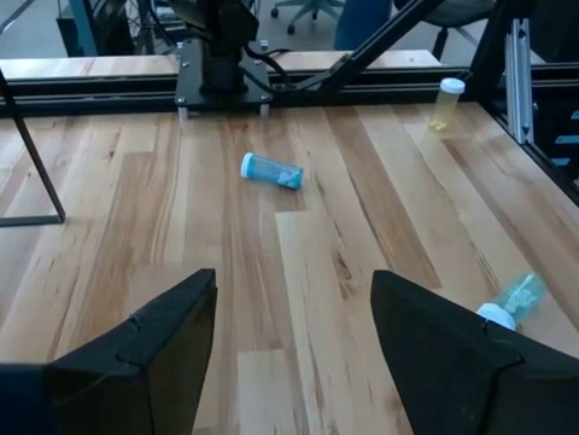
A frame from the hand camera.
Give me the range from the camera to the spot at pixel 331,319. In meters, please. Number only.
0.308
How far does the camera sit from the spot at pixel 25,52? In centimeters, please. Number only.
249.9
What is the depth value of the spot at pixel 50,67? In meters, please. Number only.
0.570
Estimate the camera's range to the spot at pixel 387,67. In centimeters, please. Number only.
58.1
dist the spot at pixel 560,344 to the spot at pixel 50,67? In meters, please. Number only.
0.707
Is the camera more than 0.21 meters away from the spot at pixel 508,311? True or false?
True
